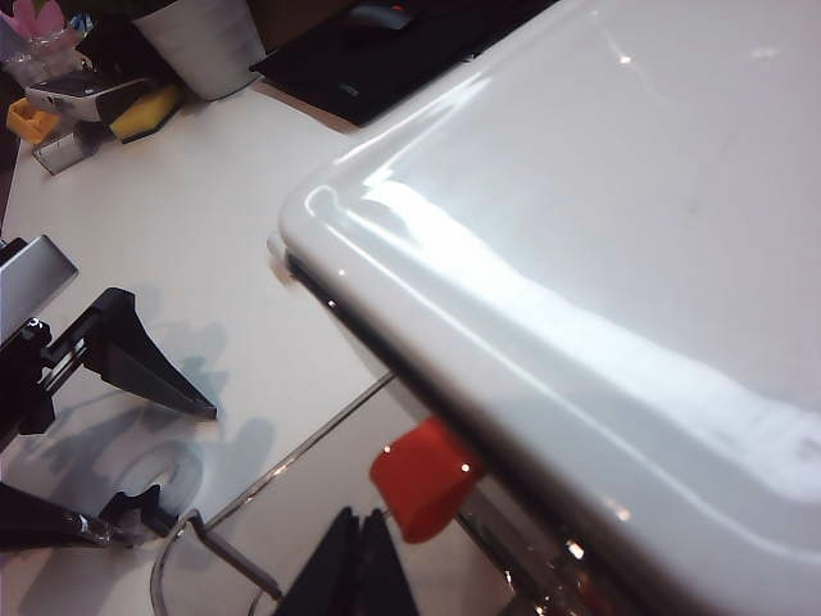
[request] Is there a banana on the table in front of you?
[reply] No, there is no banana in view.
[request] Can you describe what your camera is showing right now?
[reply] A large, glossy white object with rounded edges fills the right side above a white table, with a small red piece beneath its edge, black pointed parts at the left, and a white pot and assorted small items in the background.
[request] My fingers vs the tape at pixel x=166, y=484: how far apart, left to right?
[reply] left by 0.12 m
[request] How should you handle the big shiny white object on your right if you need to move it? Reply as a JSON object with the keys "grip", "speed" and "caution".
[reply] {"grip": "hold it firmly by its edge, as the smooth surface may be slippery", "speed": "slow", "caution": "avoid scratching the glossy finish or knocking the red piece under its edge"}
[request] From the fingertips, how far forward (along the gripper axis) is the tape at pixel x=166, y=484?
[reply] 0.15 m
